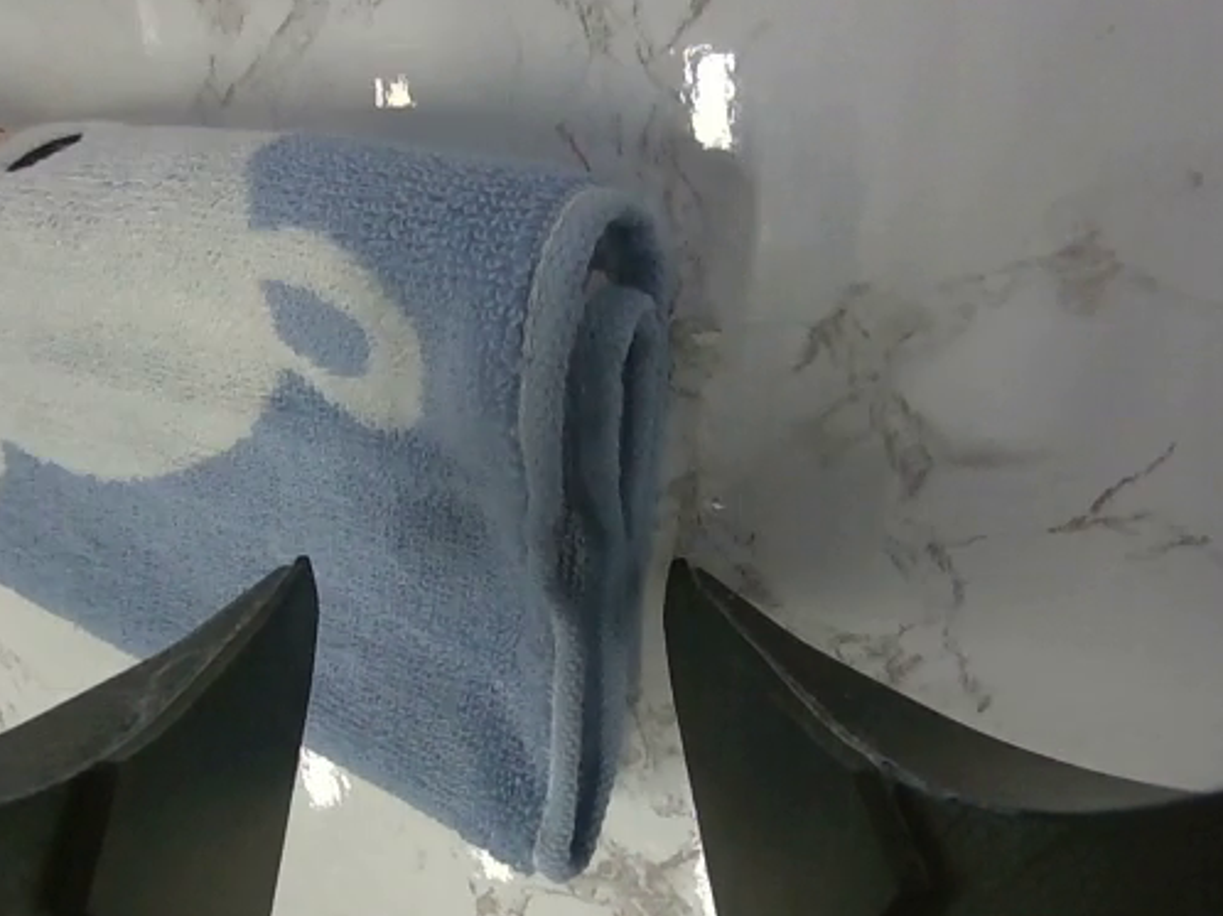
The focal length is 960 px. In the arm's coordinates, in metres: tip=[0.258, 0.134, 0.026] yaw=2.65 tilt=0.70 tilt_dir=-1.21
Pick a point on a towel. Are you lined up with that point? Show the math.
Towel: pixel (148, 364)
Going straight down, the gripper lands at: (489, 592)
Error right in the image ≈ -0.070 m
Error up in the image ≈ 0.026 m
Image right, in the arm's axes = (cos(yaw), sin(yaw)) = (cos(2.65), sin(2.65)) = (-0.882, 0.472)
Image up, in the arm's axes = (-sin(yaw), cos(yaw)) = (-0.472, -0.882)
Move = error right · image right + error up · image up = -0.070 · (-0.882, 0.472) + 0.026 · (-0.472, -0.882) = (0.049, -0.056) m
Target = tip + move = (0.258, 0.134) + (0.049, -0.056) = (0.307, 0.078) m
Distance to move = √(0.049² + (-0.056)²) = 0.074 m
Lined up (within 0.02 m)? 0.074 ≥ 0.02, so no
